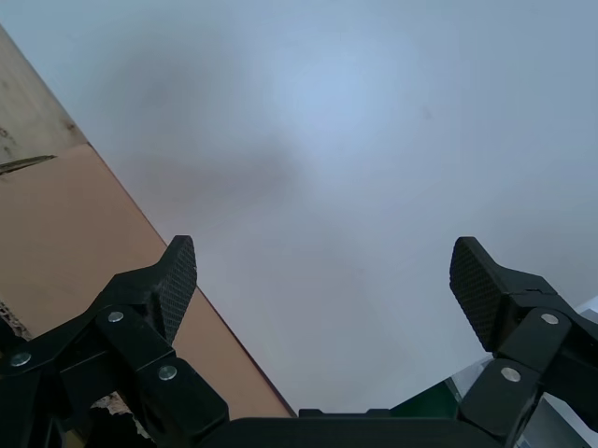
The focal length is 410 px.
Q1. Find the depth of the table seen at (370, 140). Reply in plain English.
A1. 34.8 centimetres or so.

Q2. How far off is pixel (162, 367) from whoever took this picture? Reply in plain English.
A2. It's roughly 8.6 centimetres from the lens.

Q3. Depth to the carton wall seen at (52, 232), please. Reply in plain English.
A3. Looks like 23.1 centimetres.

Q4. Which one is more distant from the lens: pixel (390, 225) or pixel (233, 140)? Reply in plain English.
A4. That would be pixel (390, 225).

Q5. Which sits further from the lens, pixel (306, 134) or pixel (295, 376)? Reply in plain English.
A5. Pixel (295, 376) lies farther out.

Q6. Relative to pixel (585, 329), how far back does pixel (215, 135) sit? Reply in plain English.
A6. Estimated 22.3 centimetres.

Q7. Roughly how far is the carton wall seen at (52, 232) from the table seen at (370, 140) in the actual scene? Reply in plain English.
A7. Around 24.5 centimetres.

